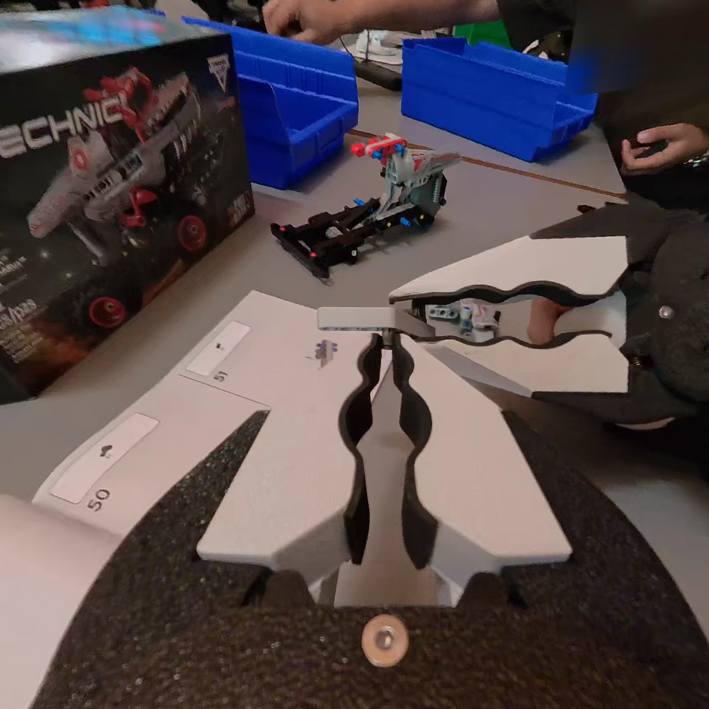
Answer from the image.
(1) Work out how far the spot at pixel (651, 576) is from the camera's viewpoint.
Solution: 55 mm.
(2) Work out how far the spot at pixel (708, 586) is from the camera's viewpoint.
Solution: 174 mm.
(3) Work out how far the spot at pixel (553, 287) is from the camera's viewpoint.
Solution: 156 mm.
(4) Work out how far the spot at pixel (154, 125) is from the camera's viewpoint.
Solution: 267 mm.
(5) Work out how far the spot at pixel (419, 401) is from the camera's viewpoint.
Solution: 99 mm.
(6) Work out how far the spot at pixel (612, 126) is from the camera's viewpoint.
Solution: 753 mm.
